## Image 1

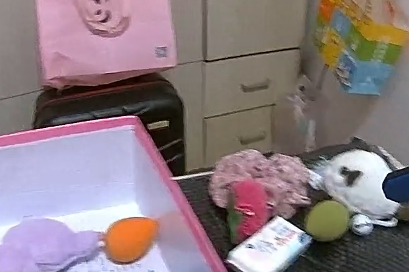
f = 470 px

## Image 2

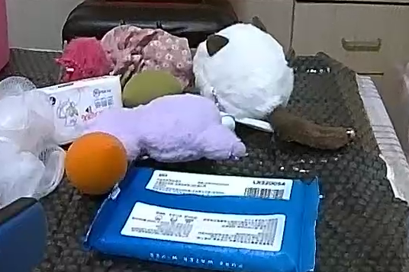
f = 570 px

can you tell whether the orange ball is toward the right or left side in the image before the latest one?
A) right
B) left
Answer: B) left
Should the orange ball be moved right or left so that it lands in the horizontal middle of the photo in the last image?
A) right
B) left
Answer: A) right
